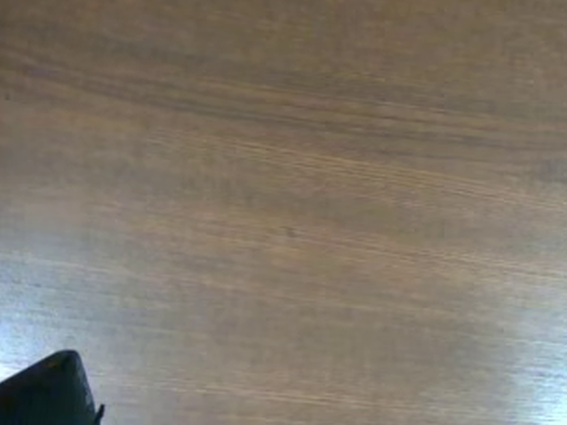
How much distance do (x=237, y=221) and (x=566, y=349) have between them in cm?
23.3

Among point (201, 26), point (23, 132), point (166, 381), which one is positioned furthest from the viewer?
point (166, 381)

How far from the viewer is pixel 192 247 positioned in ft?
1.295

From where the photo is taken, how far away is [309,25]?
1.165ft

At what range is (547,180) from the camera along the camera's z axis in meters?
0.360

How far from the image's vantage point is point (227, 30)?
1.186 feet

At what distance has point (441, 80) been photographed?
0.354 m

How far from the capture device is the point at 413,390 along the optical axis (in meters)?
0.402

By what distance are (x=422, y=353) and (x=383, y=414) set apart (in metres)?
0.050

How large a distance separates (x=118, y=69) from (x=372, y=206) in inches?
6.83

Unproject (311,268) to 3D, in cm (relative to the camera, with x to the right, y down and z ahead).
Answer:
(1.9, 3.5, 39.0)

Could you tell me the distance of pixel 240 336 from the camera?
40.5 cm

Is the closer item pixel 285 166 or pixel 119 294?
pixel 285 166

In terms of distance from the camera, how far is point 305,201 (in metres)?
0.380

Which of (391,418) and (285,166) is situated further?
(391,418)

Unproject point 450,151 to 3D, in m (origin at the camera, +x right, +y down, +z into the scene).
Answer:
(0.104, -0.038, 0.363)

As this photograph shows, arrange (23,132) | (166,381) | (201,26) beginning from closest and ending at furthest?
(201,26)
(23,132)
(166,381)

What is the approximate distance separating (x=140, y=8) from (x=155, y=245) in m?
0.144

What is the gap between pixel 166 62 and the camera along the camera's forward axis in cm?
37.0

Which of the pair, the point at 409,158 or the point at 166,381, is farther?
the point at 166,381

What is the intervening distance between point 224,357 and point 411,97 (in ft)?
0.675

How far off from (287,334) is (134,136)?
0.514 ft

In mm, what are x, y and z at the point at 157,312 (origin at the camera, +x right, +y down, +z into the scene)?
(-78, 63, 407)
